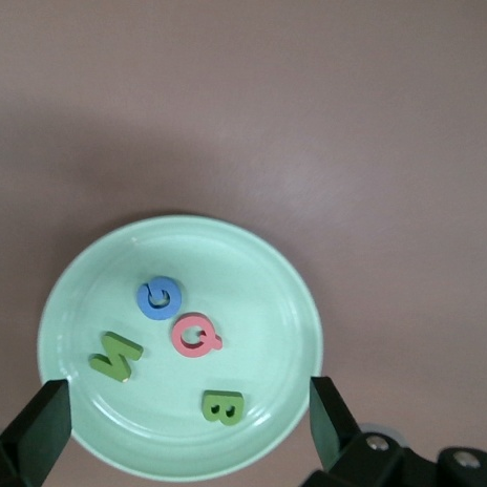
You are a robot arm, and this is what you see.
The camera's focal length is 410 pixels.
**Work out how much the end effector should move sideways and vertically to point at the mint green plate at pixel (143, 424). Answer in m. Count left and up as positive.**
0.044, -0.100

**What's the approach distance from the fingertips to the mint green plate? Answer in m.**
0.134

